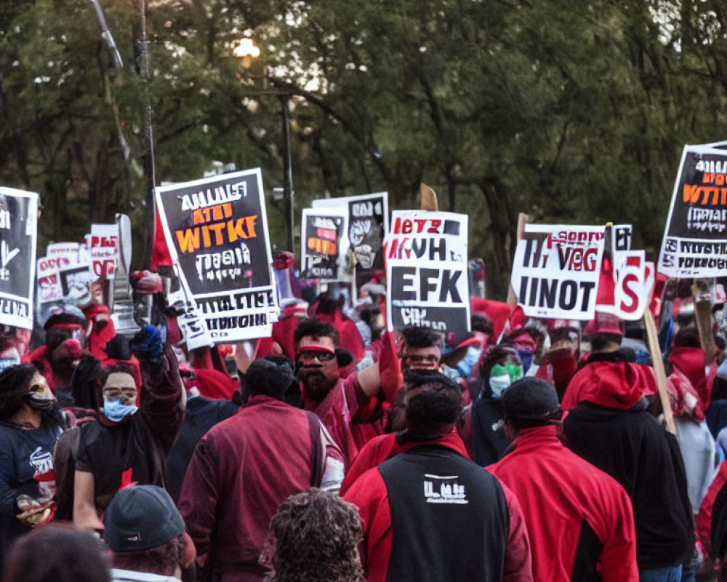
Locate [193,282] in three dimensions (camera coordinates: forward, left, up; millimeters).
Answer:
(8180, 1061, 52)

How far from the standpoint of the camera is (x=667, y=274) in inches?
423

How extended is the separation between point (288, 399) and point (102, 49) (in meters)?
21.9

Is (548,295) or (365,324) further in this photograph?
(365,324)

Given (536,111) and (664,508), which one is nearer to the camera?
(664,508)

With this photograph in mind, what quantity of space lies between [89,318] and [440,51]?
1589cm

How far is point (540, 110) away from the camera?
82.9 ft

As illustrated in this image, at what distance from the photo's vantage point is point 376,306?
14.1 meters

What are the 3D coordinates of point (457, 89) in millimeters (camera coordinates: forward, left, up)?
(26406, -1899, 4054)

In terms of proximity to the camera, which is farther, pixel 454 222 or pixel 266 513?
pixel 454 222

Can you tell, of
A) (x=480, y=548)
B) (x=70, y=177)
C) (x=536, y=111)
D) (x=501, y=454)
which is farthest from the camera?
(x=70, y=177)

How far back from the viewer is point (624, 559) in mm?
5133

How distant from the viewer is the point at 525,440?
17.4ft

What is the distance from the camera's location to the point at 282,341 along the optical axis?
10.9 m

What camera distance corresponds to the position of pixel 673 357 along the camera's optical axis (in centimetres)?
1088

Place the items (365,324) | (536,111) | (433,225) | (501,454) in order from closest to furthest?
(501,454) → (433,225) → (365,324) → (536,111)

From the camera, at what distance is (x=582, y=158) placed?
85.6 ft

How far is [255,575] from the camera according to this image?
5520 mm

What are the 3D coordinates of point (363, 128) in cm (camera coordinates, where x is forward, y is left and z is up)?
(2852, -1, 354)

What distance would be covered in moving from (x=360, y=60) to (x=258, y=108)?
380cm

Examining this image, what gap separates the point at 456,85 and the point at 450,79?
18 centimetres

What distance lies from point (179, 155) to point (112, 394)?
73.8 feet

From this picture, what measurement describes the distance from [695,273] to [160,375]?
611cm
